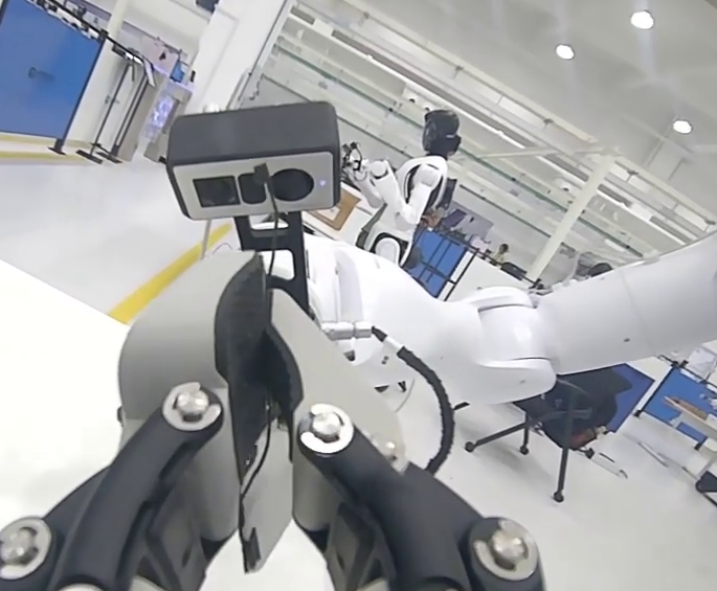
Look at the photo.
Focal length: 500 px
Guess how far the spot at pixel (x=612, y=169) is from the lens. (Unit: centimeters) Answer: 585.9 cm
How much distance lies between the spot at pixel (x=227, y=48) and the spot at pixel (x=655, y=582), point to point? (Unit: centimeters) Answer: 450.6 cm
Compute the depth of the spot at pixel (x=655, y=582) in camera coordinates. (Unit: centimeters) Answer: 265.8 cm
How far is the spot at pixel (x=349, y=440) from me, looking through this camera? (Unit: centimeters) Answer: 9.0 cm
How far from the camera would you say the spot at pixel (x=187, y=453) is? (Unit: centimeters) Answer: 8.0 cm
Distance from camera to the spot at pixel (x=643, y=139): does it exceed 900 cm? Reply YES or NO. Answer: NO
